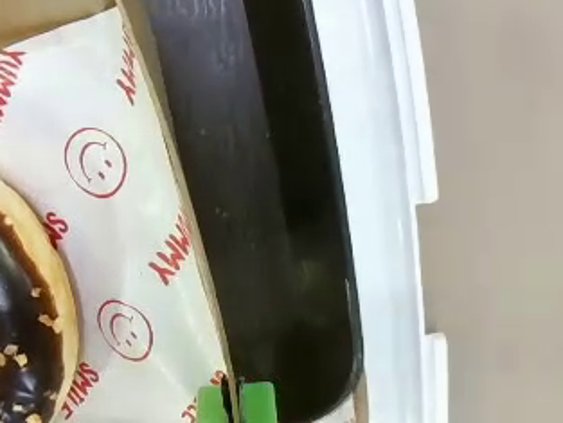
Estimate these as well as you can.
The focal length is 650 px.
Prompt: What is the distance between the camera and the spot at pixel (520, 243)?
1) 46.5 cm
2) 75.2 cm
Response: 1

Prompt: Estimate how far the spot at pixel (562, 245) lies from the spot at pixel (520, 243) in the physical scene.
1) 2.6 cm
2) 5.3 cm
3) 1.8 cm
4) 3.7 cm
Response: 4

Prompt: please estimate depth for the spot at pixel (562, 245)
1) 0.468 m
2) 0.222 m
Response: 1

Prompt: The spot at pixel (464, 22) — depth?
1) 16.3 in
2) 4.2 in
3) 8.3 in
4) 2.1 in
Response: 1

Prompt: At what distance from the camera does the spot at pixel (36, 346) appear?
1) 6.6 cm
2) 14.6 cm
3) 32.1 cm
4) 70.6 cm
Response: 2

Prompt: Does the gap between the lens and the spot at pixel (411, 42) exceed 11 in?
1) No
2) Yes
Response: 2

